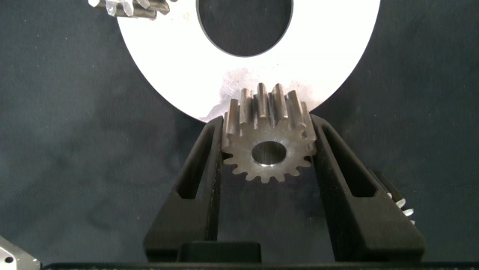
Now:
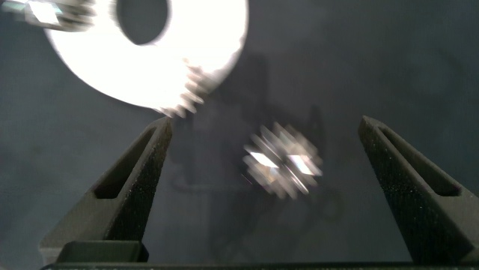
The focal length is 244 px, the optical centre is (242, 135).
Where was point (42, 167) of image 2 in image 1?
[80, 167]
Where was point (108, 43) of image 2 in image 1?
[193, 44]
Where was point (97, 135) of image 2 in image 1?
[151, 146]
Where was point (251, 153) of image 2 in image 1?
hidden
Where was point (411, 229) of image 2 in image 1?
on the gripper
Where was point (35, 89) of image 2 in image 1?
[84, 79]
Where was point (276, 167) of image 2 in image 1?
hidden
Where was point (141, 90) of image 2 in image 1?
[220, 110]
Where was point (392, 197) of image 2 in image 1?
on the gripper
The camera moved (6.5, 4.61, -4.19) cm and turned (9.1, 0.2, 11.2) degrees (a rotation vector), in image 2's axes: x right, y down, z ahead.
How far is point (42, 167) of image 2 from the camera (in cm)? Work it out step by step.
Match in image 1: (80, 167)
Lens distortion: small
Without the rotation = (80, 167) rotated by (-9.1, -0.2, -11.2) degrees = (85, 241)
Disparity in y = 241 − 167 = 74 px
Pixels from centre = 241 − 135 = 106 px
Depth = (focal length × move down − pixels from centre × move ahead) / disparity = (244 × 4.61 − 106 × (-4.19)) / 74 = (1124.84 − (-444.14)) / 74 = 1568.98 / 74 = 21.2 cm
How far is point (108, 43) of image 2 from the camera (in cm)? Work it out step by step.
Match in image 1: (193, 44)
Lens distortion: small
Without the rotation = (193, 44) rotated by (-9.1, -0.2, -11.2) degrees = (182, 96)
Disparity in x = 182 − 108 = 74 px
Pixels from centre = 182 − 242 = -60 px
Depth = (focal length × move right − pixels from centre × move ahead) / disparity = (244 × 6.5 − (-60) × (-4.19)) / 74 = (1586 − 251.4) / 74 = 1334.6 / 74 = 18.0 cm
